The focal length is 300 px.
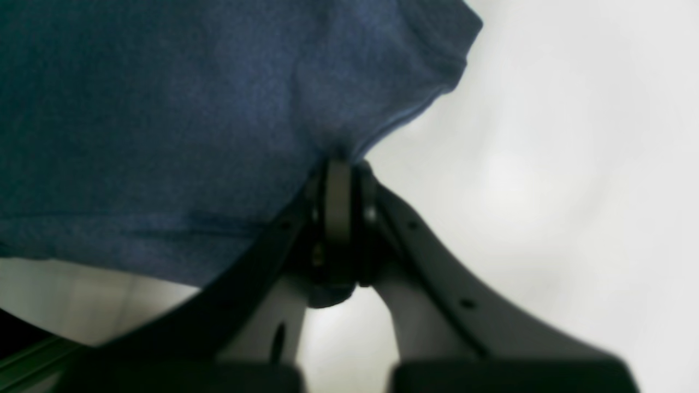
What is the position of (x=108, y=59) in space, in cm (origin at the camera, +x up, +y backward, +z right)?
(7.1, -15.2, -12.4)

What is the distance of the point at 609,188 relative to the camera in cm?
17.5

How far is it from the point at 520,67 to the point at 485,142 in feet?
0.159

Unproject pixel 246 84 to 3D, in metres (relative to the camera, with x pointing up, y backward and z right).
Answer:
(0.056, -0.150, -0.053)

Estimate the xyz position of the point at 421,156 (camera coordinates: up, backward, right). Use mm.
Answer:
(25, -186, 44)

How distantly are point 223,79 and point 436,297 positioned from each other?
146mm

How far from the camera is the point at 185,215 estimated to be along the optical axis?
0.149 metres

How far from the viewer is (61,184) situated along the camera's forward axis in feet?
0.498

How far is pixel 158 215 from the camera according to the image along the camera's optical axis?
0.486ft

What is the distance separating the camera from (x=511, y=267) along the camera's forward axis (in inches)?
7.20

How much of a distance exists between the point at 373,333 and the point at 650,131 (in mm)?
204

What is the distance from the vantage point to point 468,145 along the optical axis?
0.183 meters

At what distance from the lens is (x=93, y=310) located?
218mm

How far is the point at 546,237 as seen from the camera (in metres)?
0.180

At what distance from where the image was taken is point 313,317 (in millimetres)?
198

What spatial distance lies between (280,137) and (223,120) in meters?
0.031

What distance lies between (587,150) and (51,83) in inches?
11.69

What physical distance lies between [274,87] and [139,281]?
0.172m
